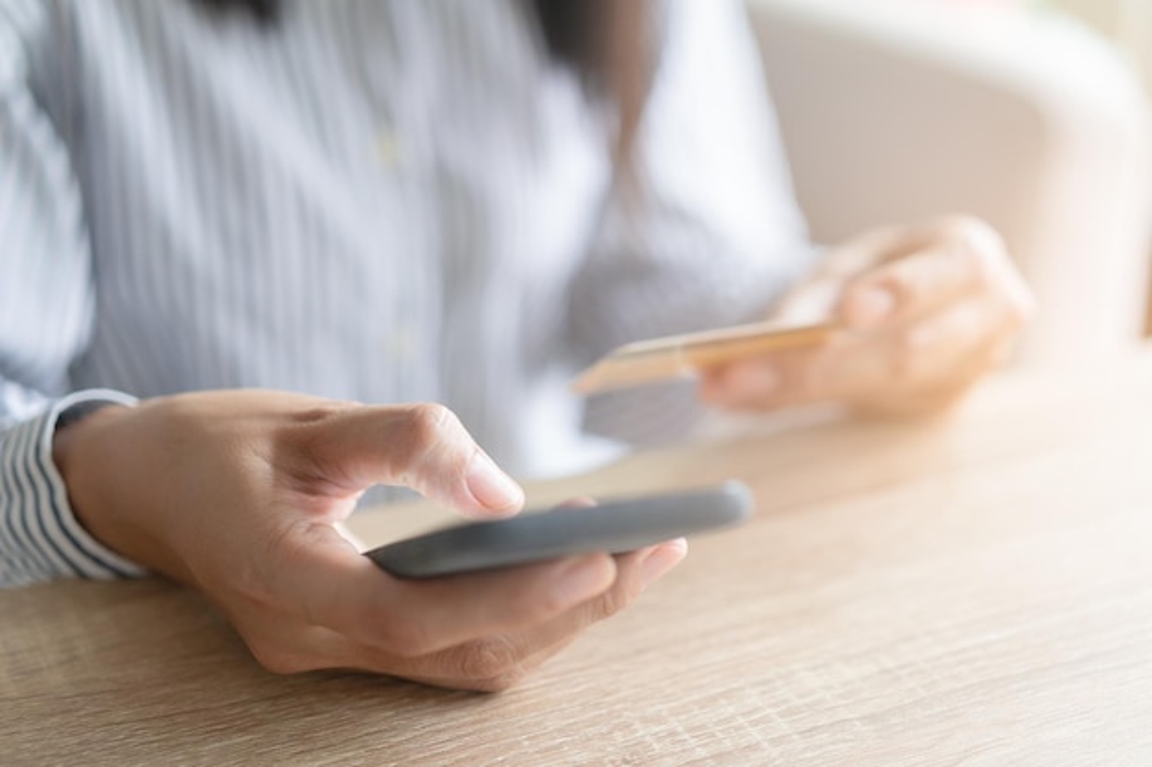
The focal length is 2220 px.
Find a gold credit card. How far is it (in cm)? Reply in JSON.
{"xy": [694, 354], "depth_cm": 63.0}
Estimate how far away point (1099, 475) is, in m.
0.662
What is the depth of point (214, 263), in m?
0.771
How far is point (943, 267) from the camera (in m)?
0.717
